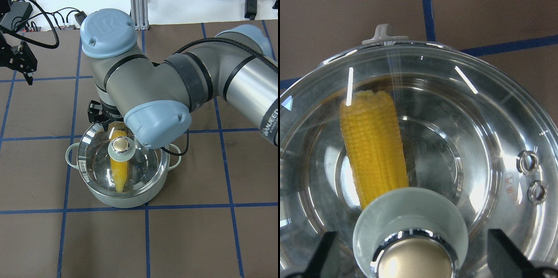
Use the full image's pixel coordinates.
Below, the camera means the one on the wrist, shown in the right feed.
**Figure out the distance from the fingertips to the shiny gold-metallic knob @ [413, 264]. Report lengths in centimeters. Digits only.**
1.7

